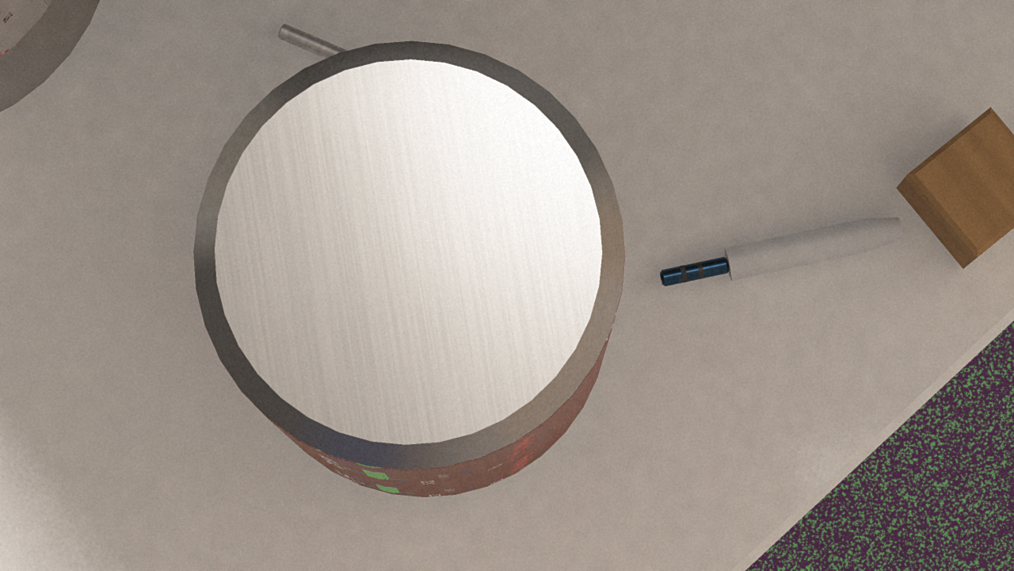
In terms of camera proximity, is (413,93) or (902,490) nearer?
(413,93)

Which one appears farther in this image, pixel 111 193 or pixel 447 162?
pixel 111 193

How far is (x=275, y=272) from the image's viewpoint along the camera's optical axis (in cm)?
54.0

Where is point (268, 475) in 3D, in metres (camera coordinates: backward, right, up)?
(-0.647, -0.049, -0.039)

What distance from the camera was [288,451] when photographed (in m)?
0.647

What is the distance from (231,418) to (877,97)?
5.83 inches

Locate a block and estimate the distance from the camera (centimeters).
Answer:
[967, 188], 63.1 centimeters

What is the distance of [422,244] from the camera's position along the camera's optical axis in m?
0.541

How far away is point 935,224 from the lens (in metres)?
0.642

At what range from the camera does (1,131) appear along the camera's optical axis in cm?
65.5

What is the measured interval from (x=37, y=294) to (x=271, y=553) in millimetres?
72

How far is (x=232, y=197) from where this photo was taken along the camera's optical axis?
1.778 feet

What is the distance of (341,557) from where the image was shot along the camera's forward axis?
0.645m

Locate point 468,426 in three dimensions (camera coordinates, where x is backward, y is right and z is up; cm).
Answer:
(-53.7, -0.7, -2.4)

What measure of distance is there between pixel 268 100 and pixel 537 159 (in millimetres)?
48

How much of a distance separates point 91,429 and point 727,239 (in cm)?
13.6

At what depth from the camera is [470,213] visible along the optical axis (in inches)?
21.32

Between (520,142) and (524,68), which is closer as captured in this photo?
(520,142)
